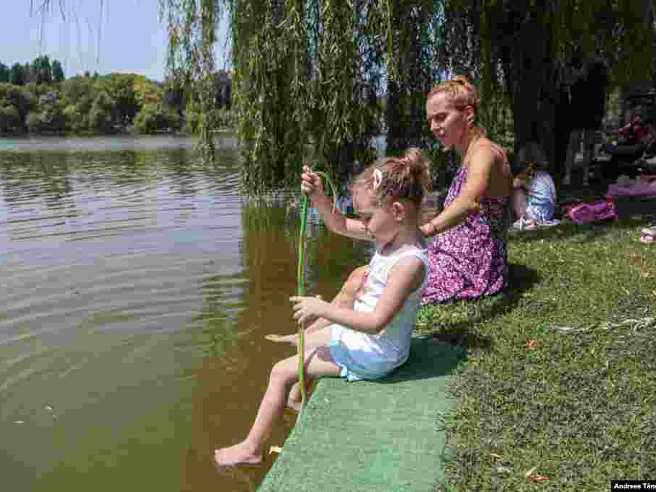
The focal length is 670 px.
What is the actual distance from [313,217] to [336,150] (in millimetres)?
3593

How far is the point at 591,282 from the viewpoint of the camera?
4.86 metres

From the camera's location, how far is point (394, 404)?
120 inches

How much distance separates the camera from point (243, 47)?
20.4ft

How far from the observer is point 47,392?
4728 millimetres

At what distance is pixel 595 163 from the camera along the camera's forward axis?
11.7 meters

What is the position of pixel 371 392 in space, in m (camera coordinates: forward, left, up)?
(3.18, -0.21, -0.70)

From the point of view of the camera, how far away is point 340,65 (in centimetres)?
591

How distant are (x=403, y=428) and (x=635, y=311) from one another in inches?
81.0

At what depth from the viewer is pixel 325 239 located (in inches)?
383

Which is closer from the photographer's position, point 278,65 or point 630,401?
point 630,401

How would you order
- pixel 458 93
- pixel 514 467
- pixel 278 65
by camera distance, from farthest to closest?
pixel 278 65
pixel 458 93
pixel 514 467

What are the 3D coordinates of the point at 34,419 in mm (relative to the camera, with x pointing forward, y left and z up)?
(4306, 1881, -1114)

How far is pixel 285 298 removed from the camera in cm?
687

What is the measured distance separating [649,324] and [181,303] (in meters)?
4.43

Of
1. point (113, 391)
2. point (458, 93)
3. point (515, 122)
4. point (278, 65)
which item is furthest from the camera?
point (515, 122)

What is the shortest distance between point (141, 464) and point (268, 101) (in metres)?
3.65

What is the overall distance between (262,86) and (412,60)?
56.5 inches

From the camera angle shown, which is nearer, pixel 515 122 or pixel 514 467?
pixel 514 467

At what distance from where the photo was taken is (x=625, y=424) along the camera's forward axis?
2.77 m

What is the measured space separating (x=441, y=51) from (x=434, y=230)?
3.54 metres

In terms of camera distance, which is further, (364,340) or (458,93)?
(458,93)

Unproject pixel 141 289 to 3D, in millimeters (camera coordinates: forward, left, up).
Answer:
(7287, 2027, -469)
